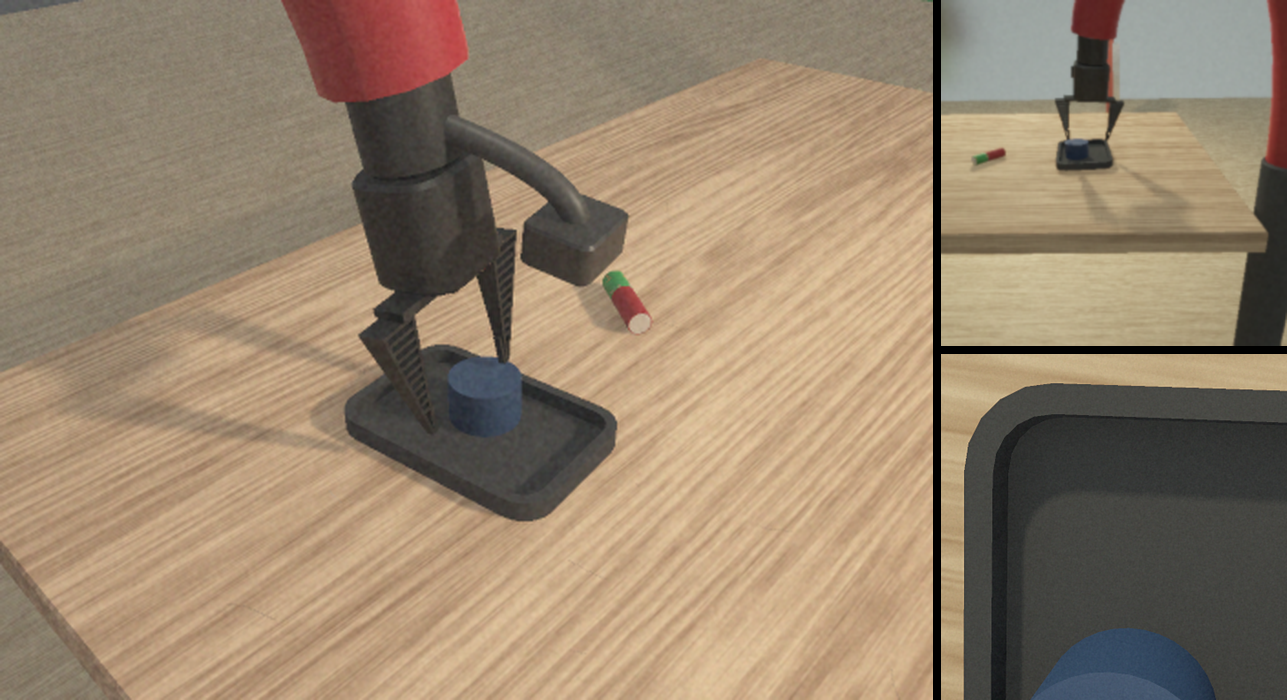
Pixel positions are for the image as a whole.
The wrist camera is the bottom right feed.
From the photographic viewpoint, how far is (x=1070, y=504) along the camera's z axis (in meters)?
0.140

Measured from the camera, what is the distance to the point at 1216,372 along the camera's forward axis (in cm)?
13.4

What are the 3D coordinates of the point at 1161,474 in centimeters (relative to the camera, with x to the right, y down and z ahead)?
(1.2, -1.3, 13.6)

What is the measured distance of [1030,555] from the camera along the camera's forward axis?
0.144 metres

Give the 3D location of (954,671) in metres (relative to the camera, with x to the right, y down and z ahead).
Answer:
(-0.042, 0.038, 0.154)

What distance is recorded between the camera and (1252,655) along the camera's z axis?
0.452 feet

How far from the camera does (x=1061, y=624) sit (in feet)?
0.474

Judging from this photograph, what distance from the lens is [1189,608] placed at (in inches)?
5.47

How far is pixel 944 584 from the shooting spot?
0.152 m

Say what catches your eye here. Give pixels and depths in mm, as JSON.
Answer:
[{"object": "tray", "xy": [1200, 547], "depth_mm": 136}]

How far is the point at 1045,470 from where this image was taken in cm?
14.0
